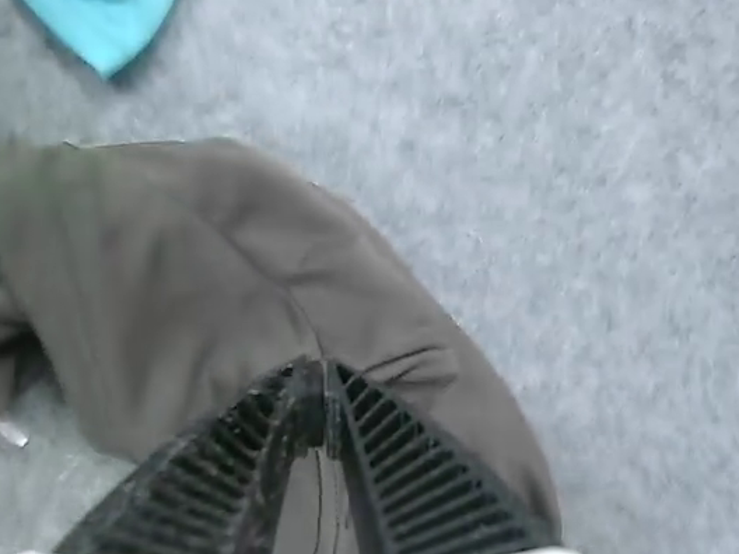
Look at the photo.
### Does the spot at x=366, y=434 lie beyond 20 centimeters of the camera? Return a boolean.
false

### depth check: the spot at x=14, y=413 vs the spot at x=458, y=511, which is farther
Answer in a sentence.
I think the spot at x=14, y=413.

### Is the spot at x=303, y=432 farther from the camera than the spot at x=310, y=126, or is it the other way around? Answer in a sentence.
The spot at x=310, y=126, it's more distant.

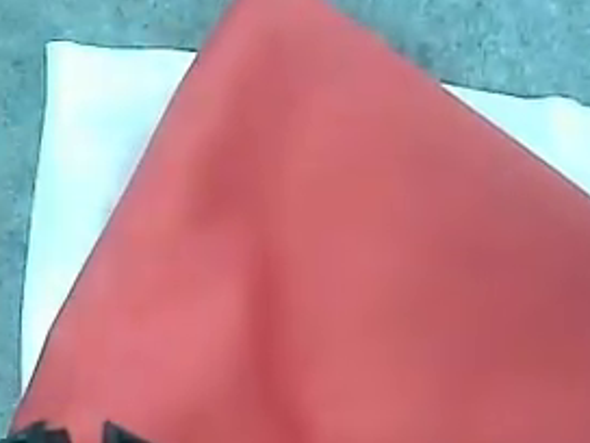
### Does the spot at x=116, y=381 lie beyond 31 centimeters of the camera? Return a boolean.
false

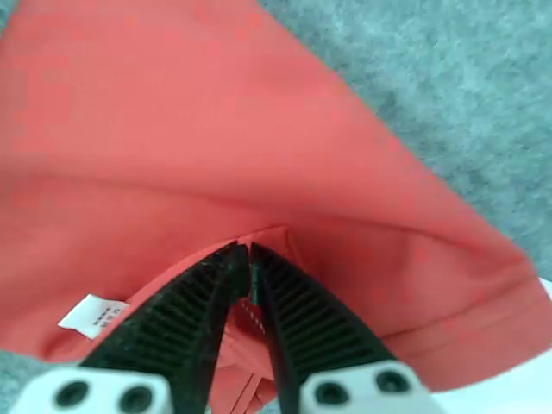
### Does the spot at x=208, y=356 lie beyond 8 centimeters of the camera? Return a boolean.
true

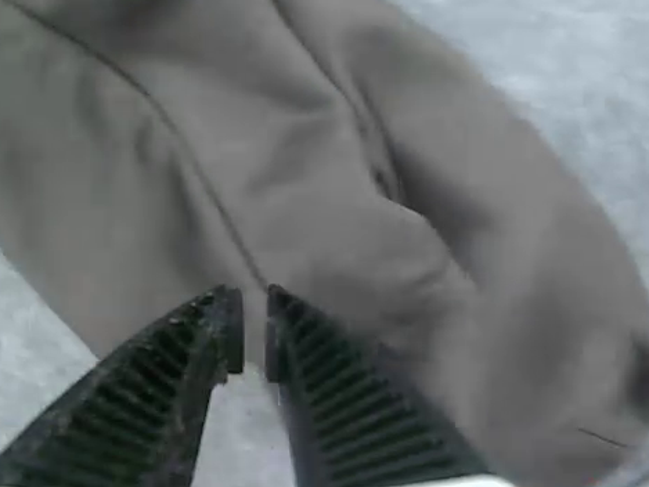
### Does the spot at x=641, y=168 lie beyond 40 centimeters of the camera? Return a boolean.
false

